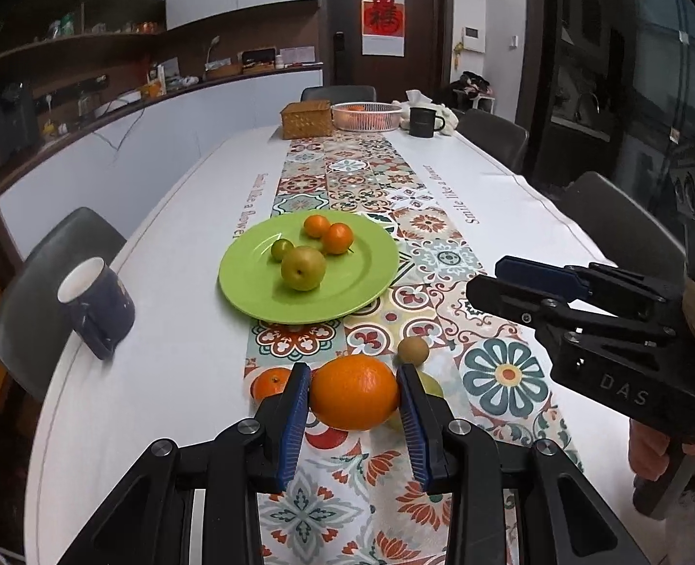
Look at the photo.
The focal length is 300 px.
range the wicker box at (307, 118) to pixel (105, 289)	31 inches.
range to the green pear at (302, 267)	12 inches.
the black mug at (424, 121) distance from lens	33 inches.
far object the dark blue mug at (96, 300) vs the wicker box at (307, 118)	The wicker box.
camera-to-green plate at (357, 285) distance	13 inches.
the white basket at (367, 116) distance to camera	34 inches.
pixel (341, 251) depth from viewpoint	14 inches.
